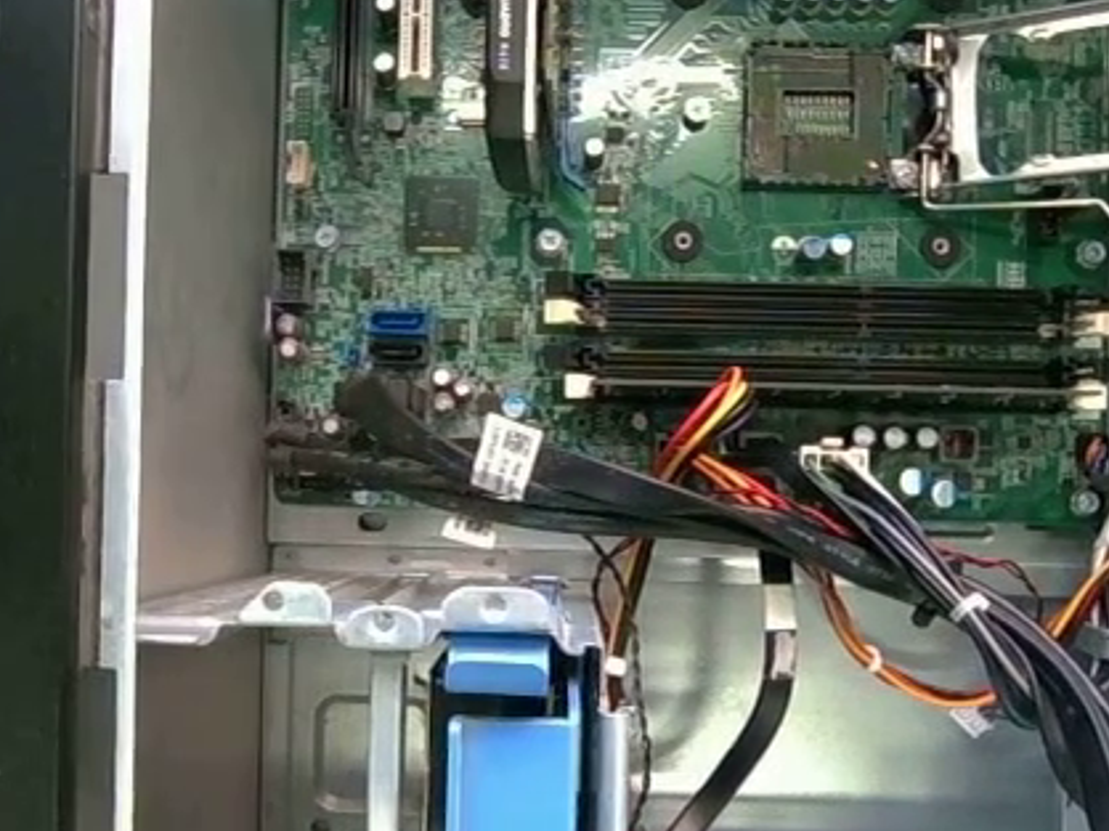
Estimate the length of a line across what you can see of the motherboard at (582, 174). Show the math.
True size ≈ 23.5 cm
Endpoints: (285, 163), (1107, 194)
Size in pixels = √((1107 − 285)² + (194 − 163)²) = 823 px
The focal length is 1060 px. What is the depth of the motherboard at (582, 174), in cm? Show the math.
Distance from the camera = focal length × true size ÷ size in pixels = 1060 × 23.5 ÷ 823 = 30.3 cm
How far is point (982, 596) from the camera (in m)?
0.247
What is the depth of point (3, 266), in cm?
15.5
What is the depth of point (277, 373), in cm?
31.1
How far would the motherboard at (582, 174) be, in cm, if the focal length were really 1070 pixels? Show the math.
Distance from the camera = focal length × true size ÷ size in pixels = 1070 × 23.5 ÷ 823 = 30.6 cm
